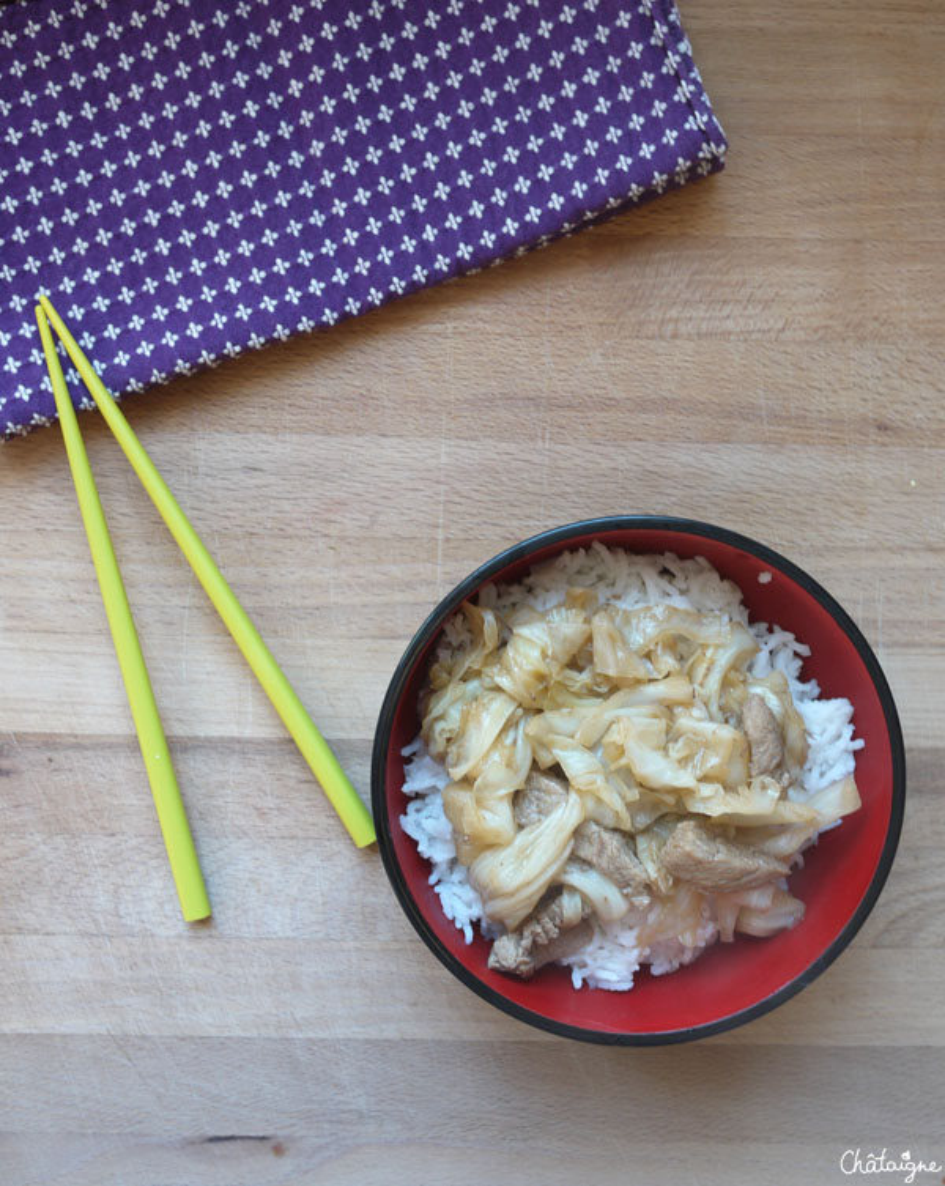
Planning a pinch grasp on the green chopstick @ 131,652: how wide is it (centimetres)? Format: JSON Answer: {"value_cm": 0.8}
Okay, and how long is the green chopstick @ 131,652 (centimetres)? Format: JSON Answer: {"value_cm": 21.1}
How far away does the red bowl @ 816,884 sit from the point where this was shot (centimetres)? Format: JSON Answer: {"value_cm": 56.0}
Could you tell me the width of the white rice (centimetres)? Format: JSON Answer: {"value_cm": 15.1}
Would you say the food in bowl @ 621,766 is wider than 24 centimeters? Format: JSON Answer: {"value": false}
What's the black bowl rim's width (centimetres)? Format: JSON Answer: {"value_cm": 16.3}
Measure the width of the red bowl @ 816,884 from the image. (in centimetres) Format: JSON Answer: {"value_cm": 16.5}
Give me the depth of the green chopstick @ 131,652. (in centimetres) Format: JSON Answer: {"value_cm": 58.3}
